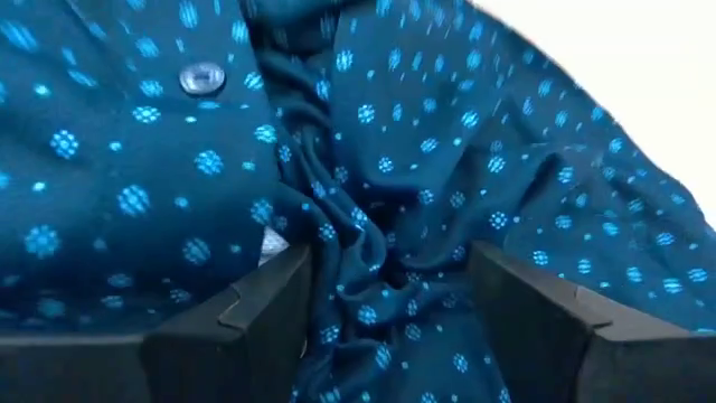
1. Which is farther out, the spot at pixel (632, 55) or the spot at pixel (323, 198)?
spot at pixel (632, 55)
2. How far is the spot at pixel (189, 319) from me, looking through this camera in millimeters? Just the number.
60
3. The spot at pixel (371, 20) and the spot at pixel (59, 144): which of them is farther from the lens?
spot at pixel (371, 20)
